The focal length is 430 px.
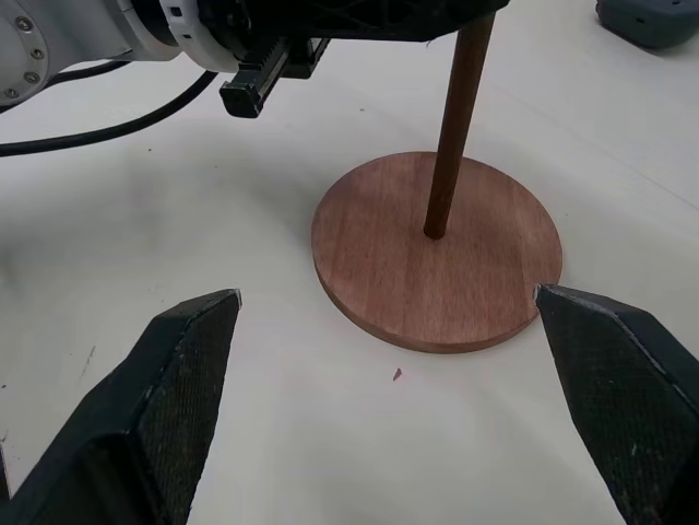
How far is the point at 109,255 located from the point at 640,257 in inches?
11.93

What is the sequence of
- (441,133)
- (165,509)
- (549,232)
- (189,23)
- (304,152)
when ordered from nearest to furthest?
(165,509) → (189,23) → (441,133) → (549,232) → (304,152)

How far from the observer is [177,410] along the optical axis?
68mm

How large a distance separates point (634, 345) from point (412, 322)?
14.2cm

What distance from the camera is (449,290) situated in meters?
0.220

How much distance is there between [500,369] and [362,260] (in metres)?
0.087

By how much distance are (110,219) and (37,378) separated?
9.8 centimetres

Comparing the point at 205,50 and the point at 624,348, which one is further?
the point at 205,50

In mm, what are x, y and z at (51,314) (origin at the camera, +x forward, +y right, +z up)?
(221, -151, -27)

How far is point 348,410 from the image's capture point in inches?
7.55

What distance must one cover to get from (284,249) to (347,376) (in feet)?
0.272

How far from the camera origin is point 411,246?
236 mm

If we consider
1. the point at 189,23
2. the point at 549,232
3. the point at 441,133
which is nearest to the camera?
the point at 189,23

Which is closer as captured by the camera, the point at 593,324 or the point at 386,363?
the point at 593,324

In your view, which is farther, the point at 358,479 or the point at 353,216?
the point at 353,216

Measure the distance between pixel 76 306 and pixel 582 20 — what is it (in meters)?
0.498

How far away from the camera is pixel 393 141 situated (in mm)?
303

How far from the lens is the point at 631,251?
9.77 inches

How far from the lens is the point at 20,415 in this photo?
193 mm

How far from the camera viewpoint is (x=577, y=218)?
263 millimetres

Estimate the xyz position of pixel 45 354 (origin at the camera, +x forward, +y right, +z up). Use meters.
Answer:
(0.209, -0.146, -0.045)

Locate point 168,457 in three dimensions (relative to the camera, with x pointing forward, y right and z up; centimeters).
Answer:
(6.5, -2.6, -2.9)

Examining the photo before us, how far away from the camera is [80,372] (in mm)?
204
